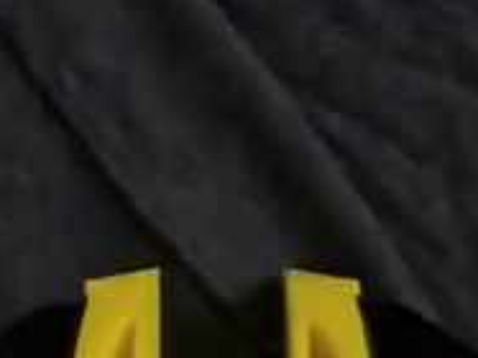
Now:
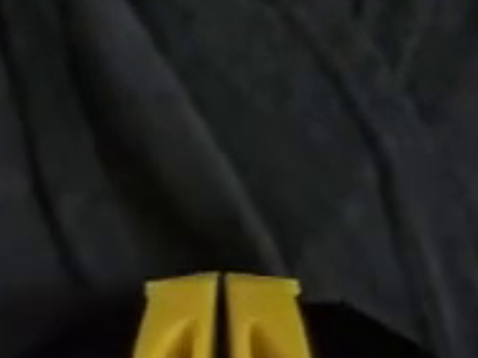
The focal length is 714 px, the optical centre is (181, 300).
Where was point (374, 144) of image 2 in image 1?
out of view
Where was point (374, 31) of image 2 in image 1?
out of view
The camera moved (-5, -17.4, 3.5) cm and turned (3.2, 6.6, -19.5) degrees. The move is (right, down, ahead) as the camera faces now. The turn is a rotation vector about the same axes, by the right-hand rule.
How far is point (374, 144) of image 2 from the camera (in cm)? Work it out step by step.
In image 1: out of view, so can't triangulate
Depth ≈ 18.5 cm
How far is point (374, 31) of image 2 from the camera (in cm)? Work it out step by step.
In image 1: out of view, so can't triangulate
Depth ≈ 18.9 cm
